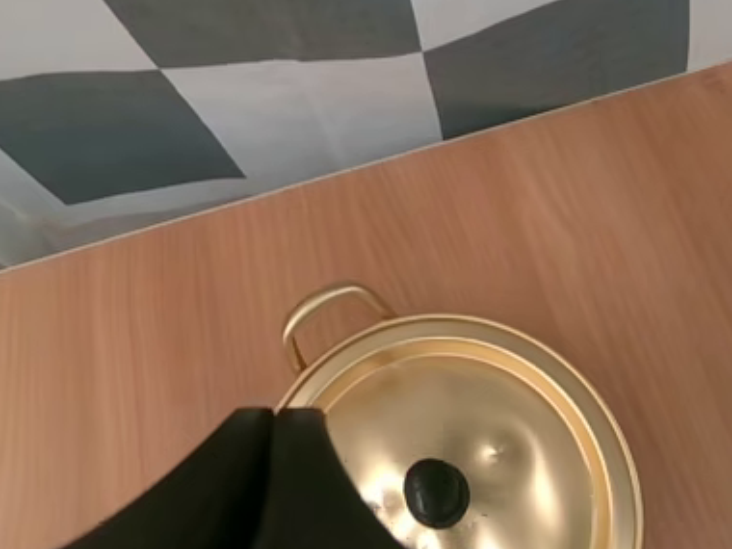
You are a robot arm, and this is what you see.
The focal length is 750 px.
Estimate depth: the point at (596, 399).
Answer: The depth is 0.330 metres.
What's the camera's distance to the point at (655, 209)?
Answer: Maybe 0.432 metres.
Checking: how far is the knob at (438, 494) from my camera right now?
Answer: Looks like 0.303 metres.
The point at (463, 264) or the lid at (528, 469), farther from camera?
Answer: The point at (463, 264), it's more distant.
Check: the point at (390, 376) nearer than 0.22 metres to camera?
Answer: no
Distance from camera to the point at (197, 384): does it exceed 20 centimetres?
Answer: yes
